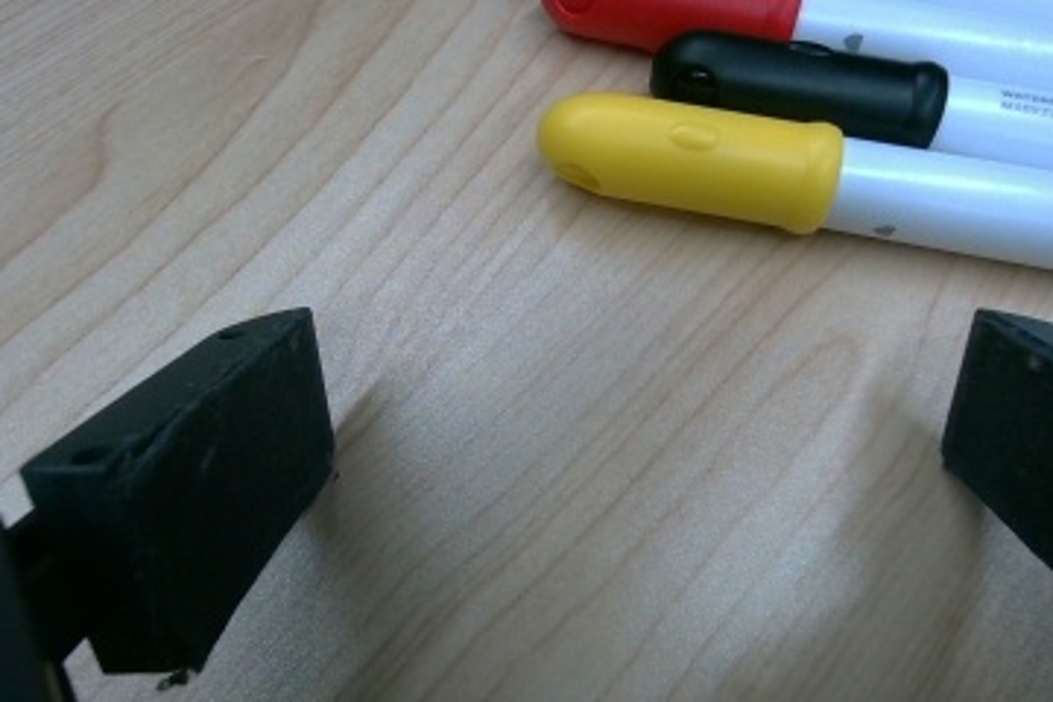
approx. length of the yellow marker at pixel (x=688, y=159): 4.6 cm.
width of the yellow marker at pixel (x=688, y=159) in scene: 1.6 cm.
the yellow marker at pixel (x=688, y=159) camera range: 9.7 cm.
